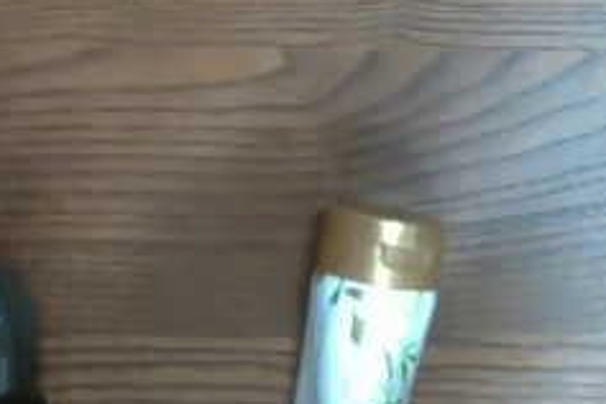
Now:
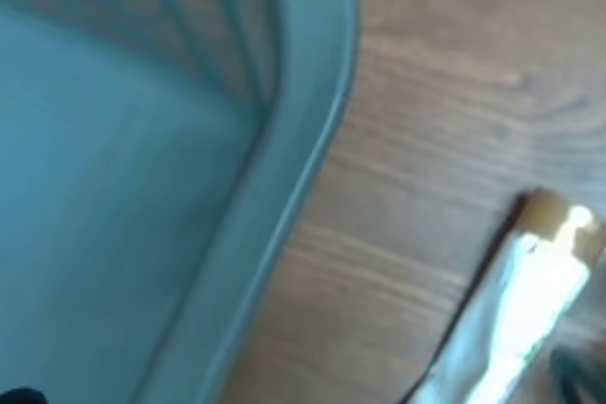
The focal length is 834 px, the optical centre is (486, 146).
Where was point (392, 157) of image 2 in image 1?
[152, 215]
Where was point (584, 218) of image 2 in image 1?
[395, 231]
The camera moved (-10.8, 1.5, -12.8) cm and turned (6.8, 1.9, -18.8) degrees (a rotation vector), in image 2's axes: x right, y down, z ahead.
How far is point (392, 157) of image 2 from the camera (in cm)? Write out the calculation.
In image 1: (152, 215)
Lens distortion: small
With the camera's turn undone = (152, 215) rotated by (-6.8, -1.9, 18.8) degrees = (96, 196)
Disparity in x = 96 - 392 = -296 px
Pixels from centre = 96 - 486 = -390 px
Depth = (focal length * move right - pixels from centre * move ahead) / disparity = (834 * (-10.8) - (-390) * (-12.8)) / (-296) = (-9007.2 - 4992) / (-296) = -13999.2 / (-296) = 47.3 cm
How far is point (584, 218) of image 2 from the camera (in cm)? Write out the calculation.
In image 1: (395, 231)
Lens distortion: small
With the camera's turn undone = (395, 231) rotated by (-6.8, -1.9, 18.8) degrees = (326, 292)
Disparity in x = 326 - 584 = -258 px
Pixels from centre = 326 - 486 = -160 px
Depth = (focal length * move right - pixels from centre * move ahead) / disparity = (834 * (-10.8) - (-160) * (-12.8)) / (-258) = (-9007.2 - 2048) / (-258) = -11055.2 / (-258) = 42.8 cm
